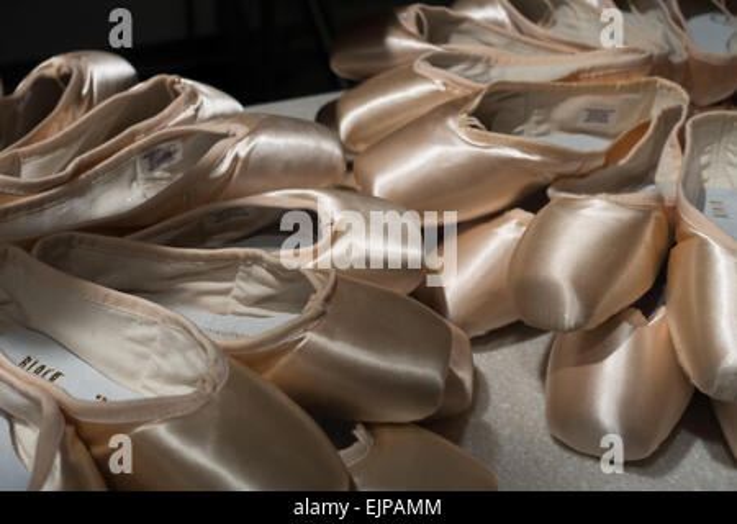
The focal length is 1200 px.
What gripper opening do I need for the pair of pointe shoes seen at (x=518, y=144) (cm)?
6.4

